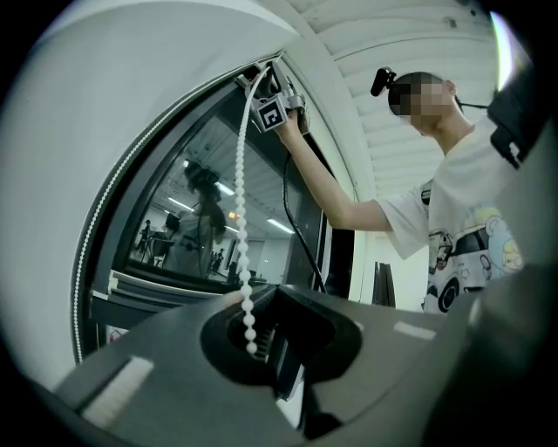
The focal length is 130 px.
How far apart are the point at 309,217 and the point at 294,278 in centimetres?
33.6

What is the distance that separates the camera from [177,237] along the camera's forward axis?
0.28 m

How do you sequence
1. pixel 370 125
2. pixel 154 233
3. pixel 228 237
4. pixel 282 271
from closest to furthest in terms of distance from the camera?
pixel 154 233, pixel 228 237, pixel 282 271, pixel 370 125

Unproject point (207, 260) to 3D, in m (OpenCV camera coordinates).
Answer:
(-0.193, 0.105, 0.330)

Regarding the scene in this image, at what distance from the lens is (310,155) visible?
282 millimetres

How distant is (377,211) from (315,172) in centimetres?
18.0

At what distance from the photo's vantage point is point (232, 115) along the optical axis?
40.9 cm

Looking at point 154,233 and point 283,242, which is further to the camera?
point 283,242

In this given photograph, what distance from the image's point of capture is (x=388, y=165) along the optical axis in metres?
1.41

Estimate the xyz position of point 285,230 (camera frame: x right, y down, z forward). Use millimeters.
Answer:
(39, 35, 611)

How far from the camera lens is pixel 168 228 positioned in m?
0.26

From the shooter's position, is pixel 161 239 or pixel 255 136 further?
pixel 255 136

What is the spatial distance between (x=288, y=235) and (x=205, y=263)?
15.36 inches

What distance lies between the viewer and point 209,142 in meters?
0.35

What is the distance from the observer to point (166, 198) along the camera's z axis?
26.2cm

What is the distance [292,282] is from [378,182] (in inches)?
82.46

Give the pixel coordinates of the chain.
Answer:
[241,220]

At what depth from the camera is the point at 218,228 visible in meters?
0.37
